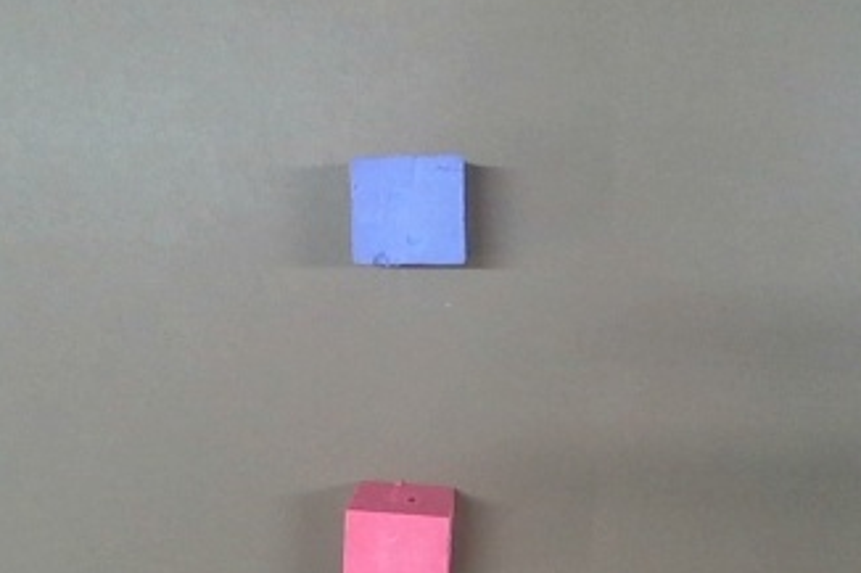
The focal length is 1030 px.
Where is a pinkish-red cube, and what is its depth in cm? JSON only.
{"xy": [394, 547], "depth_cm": 58.7}
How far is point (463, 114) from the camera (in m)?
0.610
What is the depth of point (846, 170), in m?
0.604
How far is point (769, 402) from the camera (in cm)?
62.4
